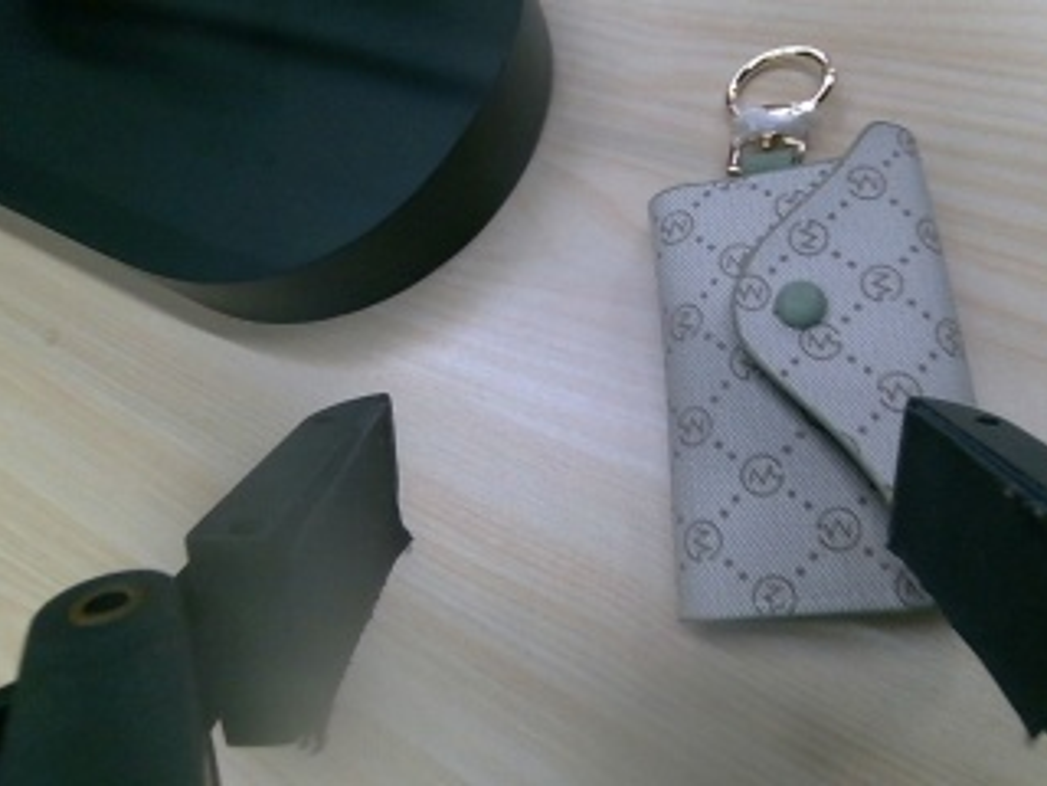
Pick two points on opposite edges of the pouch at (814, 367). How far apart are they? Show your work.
Actual size ≈ 9.7 cm
Endpoints: (799, 168), (834, 612)
Size in the image = sqrt((834 - 799)^2 + (612 - 168)^2) = 445 px
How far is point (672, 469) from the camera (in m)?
0.156
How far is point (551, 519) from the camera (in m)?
0.174
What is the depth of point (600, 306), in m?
0.187
